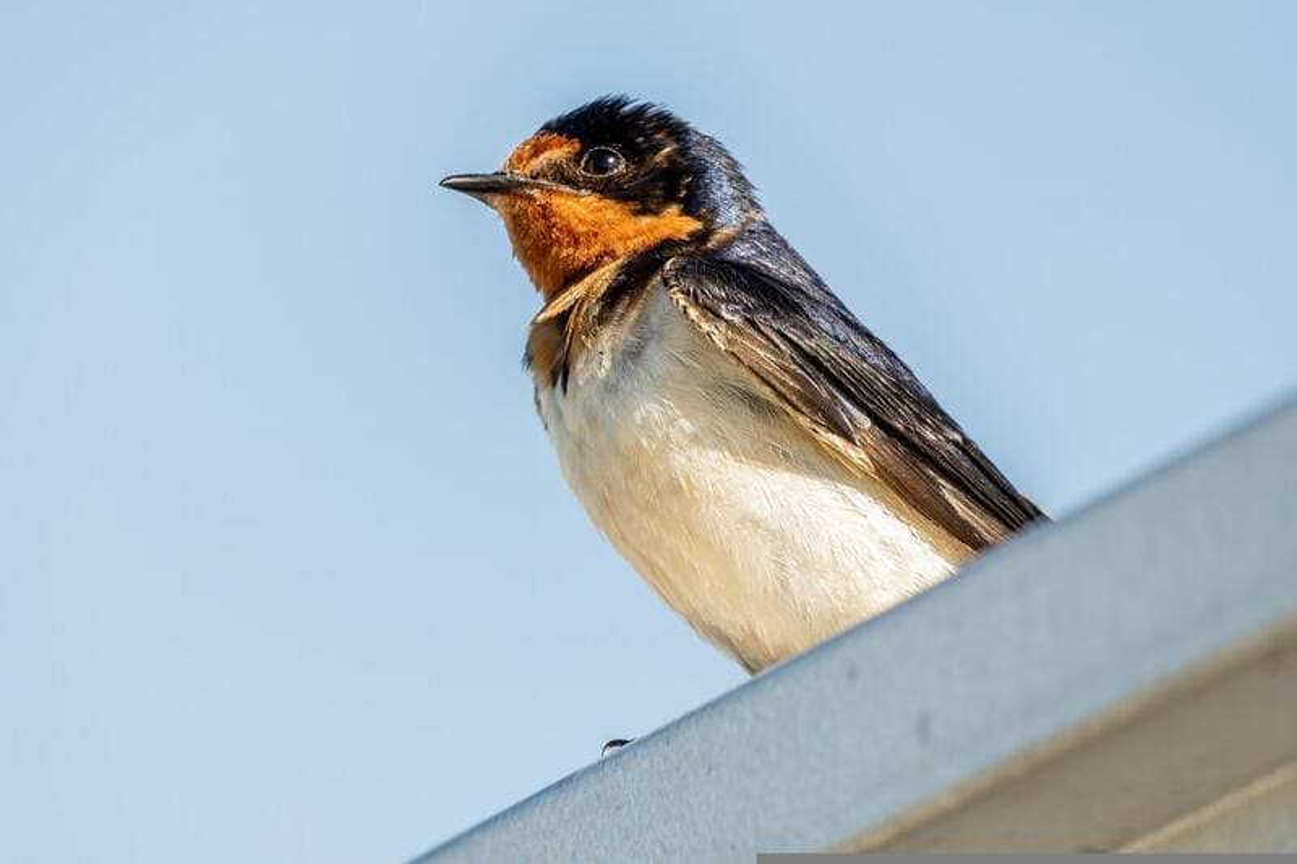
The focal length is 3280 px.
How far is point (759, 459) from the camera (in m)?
0.342
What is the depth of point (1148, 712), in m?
0.214
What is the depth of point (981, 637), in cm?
22.0
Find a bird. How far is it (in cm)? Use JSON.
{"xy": [728, 393], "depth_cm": 34.5}
